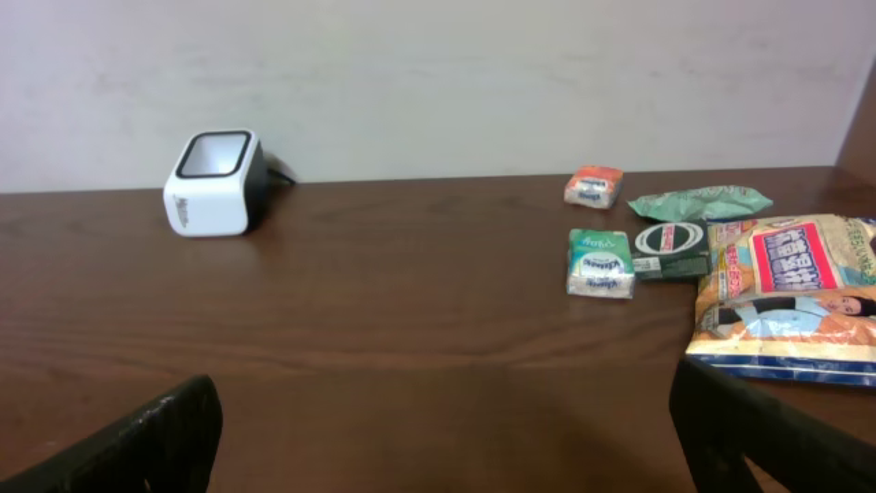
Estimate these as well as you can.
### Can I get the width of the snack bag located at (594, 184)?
5.4cm

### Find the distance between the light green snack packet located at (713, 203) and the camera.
47.8cm

